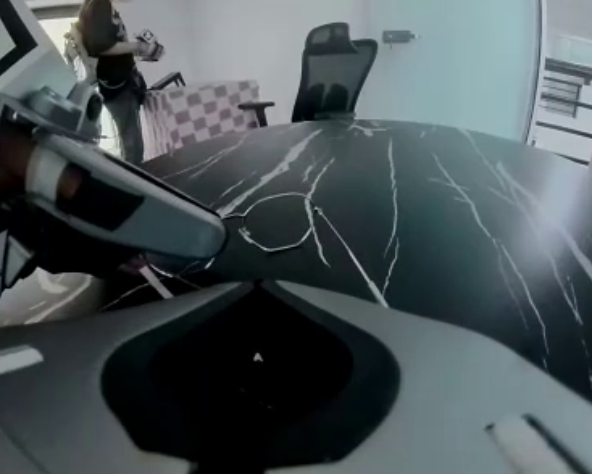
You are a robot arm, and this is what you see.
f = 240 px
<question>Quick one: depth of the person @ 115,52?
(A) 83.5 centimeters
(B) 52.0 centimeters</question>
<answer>(A) 83.5 centimeters</answer>
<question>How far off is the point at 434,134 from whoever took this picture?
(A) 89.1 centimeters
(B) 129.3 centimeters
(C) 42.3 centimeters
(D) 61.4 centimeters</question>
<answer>(C) 42.3 centimeters</answer>
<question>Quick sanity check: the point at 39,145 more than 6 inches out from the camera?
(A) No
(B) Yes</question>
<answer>(A) No</answer>
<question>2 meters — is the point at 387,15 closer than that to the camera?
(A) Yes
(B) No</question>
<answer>(A) Yes</answer>
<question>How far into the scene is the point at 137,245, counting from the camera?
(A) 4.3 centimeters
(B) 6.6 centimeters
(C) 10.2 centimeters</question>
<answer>(C) 10.2 centimeters</answer>
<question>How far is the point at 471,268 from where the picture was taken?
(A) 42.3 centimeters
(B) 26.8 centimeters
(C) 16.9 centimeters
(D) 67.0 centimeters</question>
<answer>(C) 16.9 centimeters</answer>
